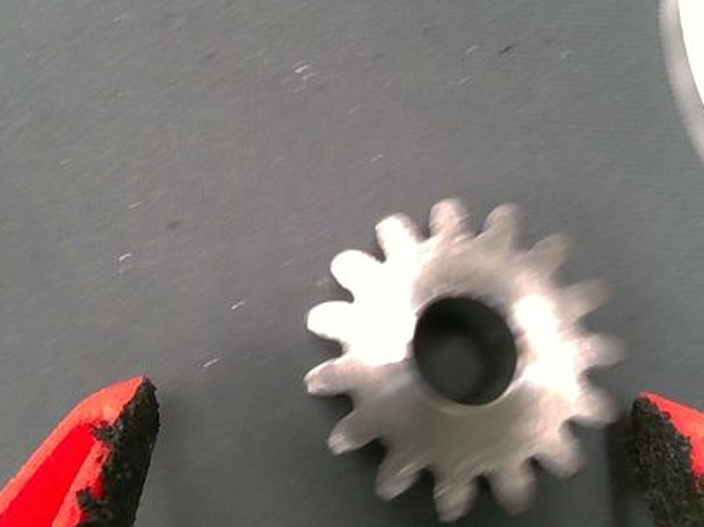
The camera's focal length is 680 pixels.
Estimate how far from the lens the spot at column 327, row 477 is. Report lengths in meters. About 0.107 meters
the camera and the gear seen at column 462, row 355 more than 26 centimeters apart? Nope
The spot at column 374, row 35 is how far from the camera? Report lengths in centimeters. About 12.3 centimeters
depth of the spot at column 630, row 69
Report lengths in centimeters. About 12.4 centimeters
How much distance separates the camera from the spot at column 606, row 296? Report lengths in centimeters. About 11.4 centimeters
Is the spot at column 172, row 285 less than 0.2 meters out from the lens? Yep
